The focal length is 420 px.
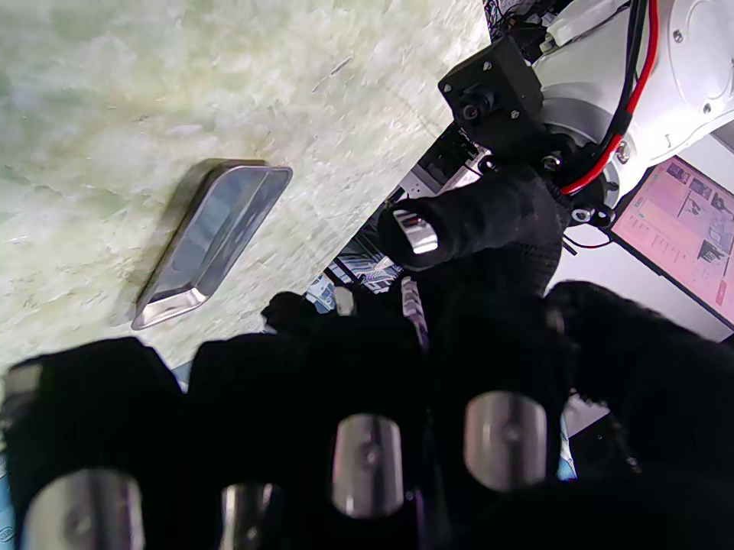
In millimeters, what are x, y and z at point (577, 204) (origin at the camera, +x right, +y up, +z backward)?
(113, 38, -230)

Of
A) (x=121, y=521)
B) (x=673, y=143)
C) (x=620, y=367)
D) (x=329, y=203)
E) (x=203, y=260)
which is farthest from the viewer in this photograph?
(x=329, y=203)

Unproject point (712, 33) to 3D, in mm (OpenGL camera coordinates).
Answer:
(188, 132, -234)

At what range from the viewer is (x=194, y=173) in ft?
1.118

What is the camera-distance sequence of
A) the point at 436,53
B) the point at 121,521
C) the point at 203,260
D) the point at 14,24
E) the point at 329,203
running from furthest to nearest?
the point at 329,203 > the point at 436,53 > the point at 203,260 > the point at 14,24 > the point at 121,521

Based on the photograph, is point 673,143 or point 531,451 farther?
point 673,143

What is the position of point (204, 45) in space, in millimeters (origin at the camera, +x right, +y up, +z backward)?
(-101, 143, -254)

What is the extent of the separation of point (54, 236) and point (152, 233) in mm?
88

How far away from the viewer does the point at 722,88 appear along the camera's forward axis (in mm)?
244

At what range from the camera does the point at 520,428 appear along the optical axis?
7.7 cm

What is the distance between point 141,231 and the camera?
344 mm

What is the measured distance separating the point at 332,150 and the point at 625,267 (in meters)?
3.300

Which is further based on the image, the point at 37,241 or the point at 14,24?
the point at 37,241

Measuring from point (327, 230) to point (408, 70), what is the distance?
13.28 inches

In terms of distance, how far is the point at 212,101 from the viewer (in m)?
0.295

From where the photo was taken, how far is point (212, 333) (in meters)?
0.731

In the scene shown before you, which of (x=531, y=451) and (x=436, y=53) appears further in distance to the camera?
(x=436, y=53)

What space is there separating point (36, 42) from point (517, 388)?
0.242 m

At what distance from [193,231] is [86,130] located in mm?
153

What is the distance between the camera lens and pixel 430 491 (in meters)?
0.078

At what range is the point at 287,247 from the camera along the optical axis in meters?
0.678

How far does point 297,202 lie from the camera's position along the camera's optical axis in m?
0.563

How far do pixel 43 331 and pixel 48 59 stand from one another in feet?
0.822
